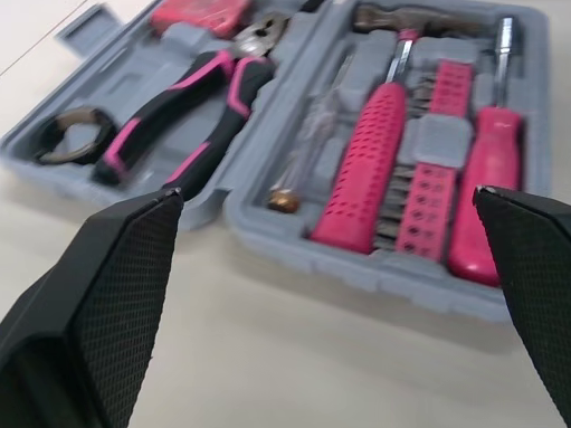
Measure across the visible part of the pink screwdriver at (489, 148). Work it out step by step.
True size ~ 1.8 cm
Edges: (473, 145), (518, 154)
Apparent size = sqrt((518 - 473)**2 + (154 - 145)**2) = 46 px
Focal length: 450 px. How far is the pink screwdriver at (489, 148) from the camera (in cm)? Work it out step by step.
Depth = focal length * true size / apparent size = 450 * 1.8 / 46 = 17.6 cm
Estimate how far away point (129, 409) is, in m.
0.072
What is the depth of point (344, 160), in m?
0.191
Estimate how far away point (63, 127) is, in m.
0.229
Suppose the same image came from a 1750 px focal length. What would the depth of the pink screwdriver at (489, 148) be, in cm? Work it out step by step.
Depth = focal length * true size / apparent size = 1750 * 1.8 / 46 = 68.5 cm
